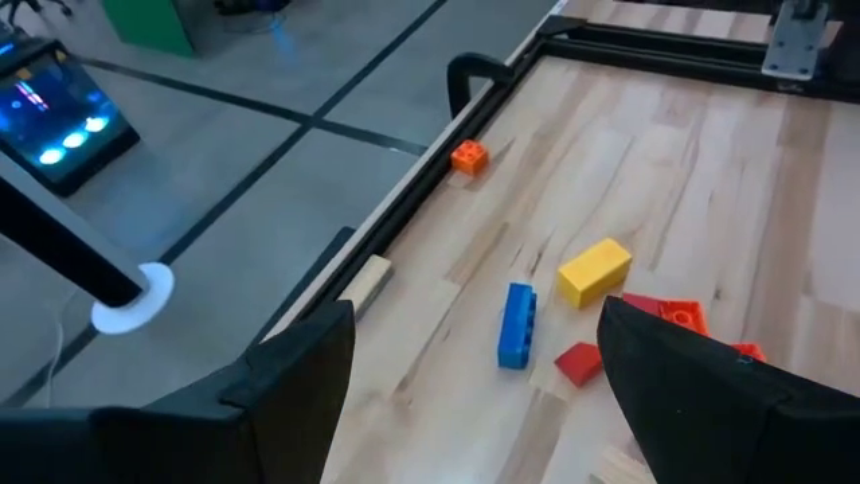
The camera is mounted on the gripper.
Getting the TCP in line with the plain red block near column 581, row 362 takes 0.107 metres to the right and 0.150 metres down.
Projected onto the approach axis, the distance from the fingertips to the orange block near column 470, row 156 comes to 0.415 metres.
Moving straight along its axis, the tool tip reaches the level of the plain red block near column 581, row 362 after 0.199 metres.
